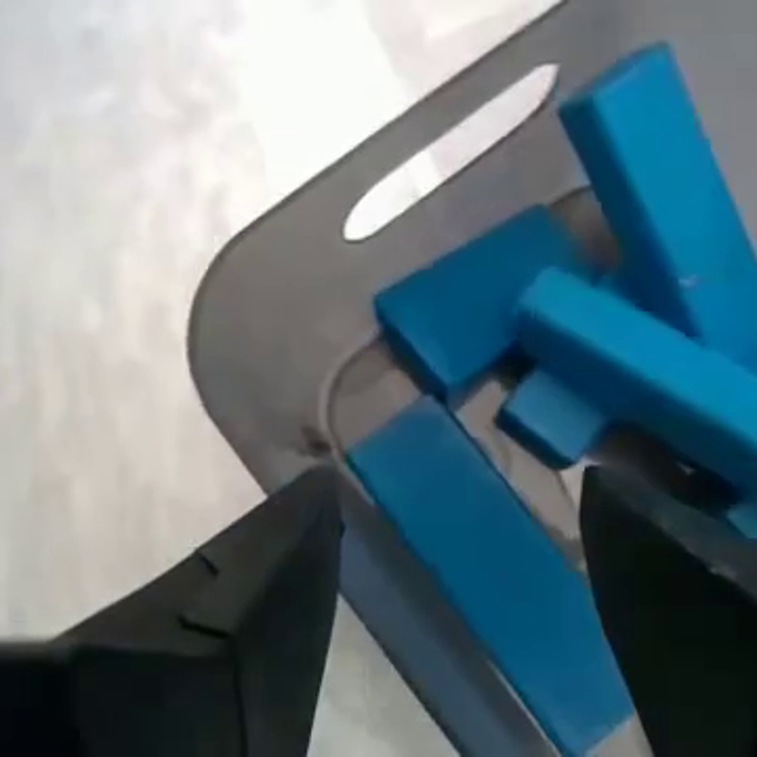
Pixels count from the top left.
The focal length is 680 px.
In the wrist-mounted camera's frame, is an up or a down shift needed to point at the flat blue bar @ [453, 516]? The answer is down.
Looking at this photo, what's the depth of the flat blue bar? It's 163 millimeters away.
